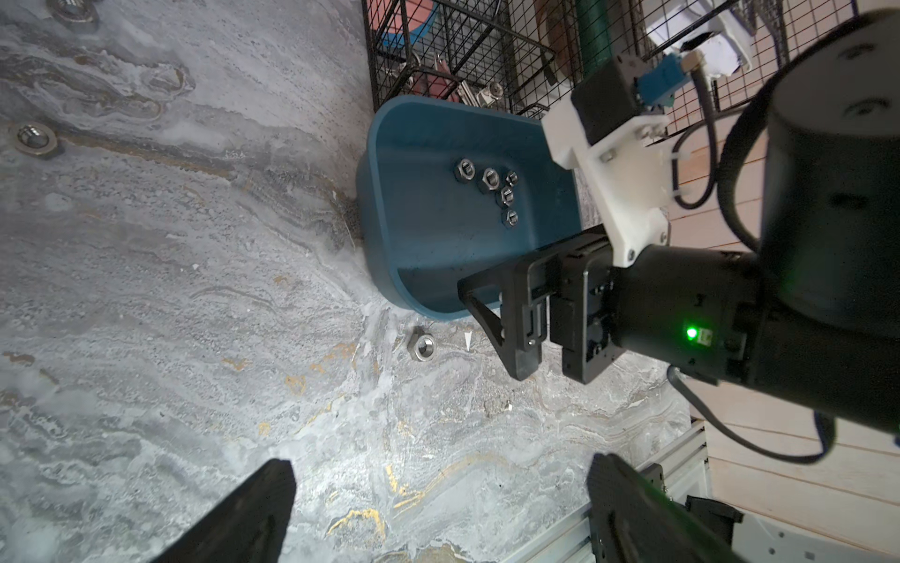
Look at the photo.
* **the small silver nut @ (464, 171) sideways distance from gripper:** Right 24 mm.
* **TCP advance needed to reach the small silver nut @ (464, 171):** 288 mm.
